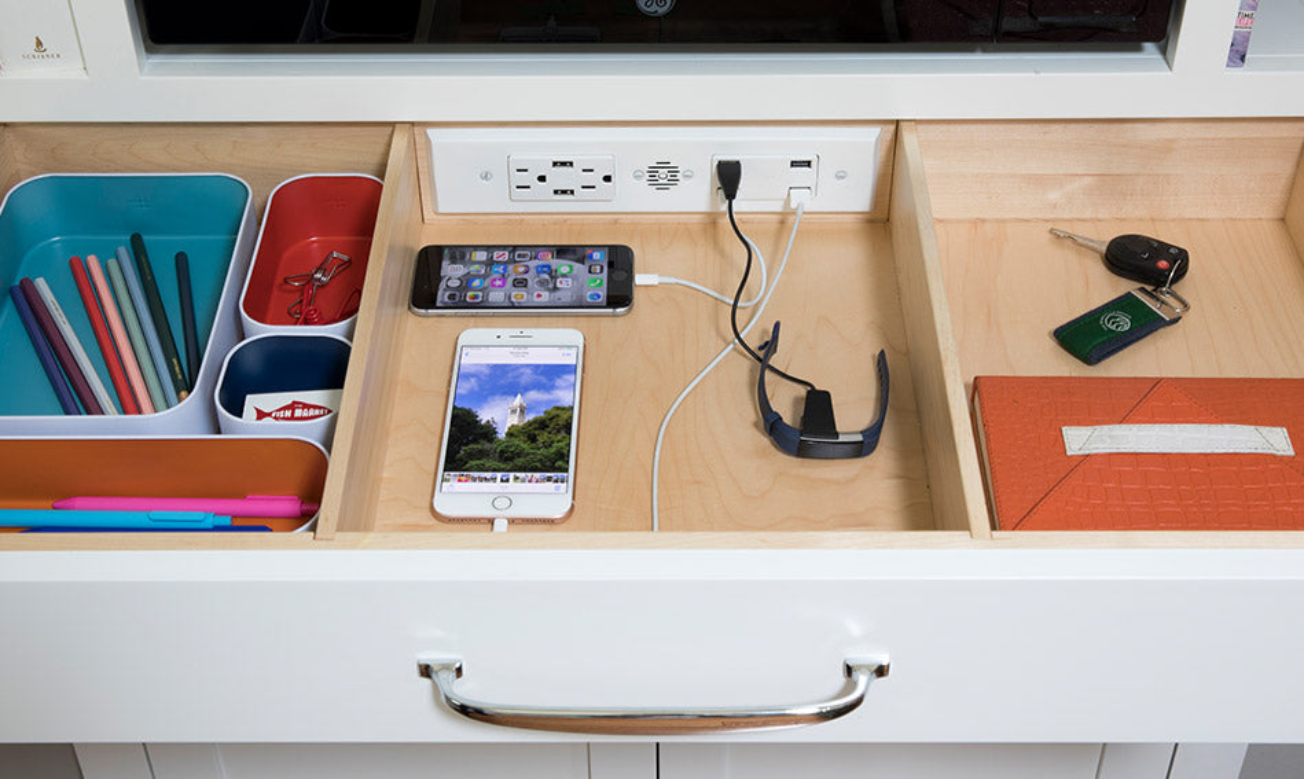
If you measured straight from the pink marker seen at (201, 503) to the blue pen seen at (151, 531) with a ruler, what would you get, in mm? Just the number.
33
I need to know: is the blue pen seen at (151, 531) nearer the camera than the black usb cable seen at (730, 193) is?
Yep.
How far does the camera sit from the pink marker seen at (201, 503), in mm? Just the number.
1054
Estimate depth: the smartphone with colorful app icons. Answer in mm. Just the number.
1167
